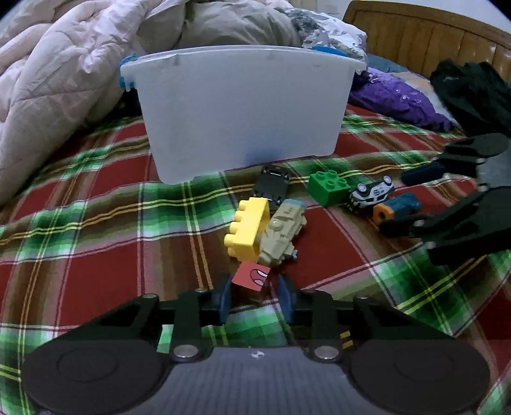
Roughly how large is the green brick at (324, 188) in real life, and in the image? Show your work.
True span ≈ 3.9 cm
Edge pixels: (308, 192), (347, 183)
Apparent span = √((347 − 308)² + (192 − 183)²) = 40 px
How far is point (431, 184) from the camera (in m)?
0.255
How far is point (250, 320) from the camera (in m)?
0.140
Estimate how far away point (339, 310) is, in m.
0.091
